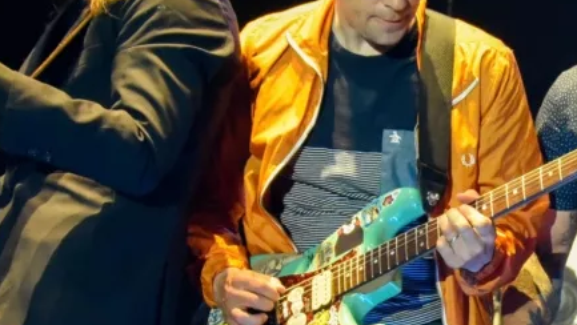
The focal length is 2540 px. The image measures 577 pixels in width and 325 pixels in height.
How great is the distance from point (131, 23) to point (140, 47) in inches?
4.6

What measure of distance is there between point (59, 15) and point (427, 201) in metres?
0.96

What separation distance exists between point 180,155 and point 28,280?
2.18 ft

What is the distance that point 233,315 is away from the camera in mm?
5850

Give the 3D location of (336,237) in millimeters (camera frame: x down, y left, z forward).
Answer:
(173, -110, 5858)

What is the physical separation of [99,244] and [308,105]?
1071mm

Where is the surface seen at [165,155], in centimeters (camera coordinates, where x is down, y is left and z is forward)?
(-2, 25, 523)

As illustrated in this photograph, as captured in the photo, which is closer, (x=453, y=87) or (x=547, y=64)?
(x=453, y=87)

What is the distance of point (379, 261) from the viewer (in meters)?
5.61

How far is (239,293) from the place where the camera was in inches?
229

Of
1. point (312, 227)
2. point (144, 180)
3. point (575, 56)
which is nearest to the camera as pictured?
point (144, 180)

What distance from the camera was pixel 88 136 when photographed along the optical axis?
16.4 ft

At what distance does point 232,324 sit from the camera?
19.3 feet

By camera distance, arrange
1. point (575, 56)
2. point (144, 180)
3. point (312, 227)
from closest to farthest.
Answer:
point (144, 180)
point (312, 227)
point (575, 56)

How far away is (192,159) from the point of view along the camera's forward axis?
567cm

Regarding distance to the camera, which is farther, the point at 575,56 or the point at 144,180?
the point at 575,56

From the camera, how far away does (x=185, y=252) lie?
19.9 ft

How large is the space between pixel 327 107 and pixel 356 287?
2.26ft

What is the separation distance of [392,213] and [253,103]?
0.80m

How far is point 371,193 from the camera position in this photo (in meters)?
6.01

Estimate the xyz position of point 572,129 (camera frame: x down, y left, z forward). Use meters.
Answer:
(-0.09, -0.75, 6.74)

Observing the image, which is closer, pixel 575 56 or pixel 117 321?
pixel 117 321

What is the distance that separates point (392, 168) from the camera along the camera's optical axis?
19.7 ft
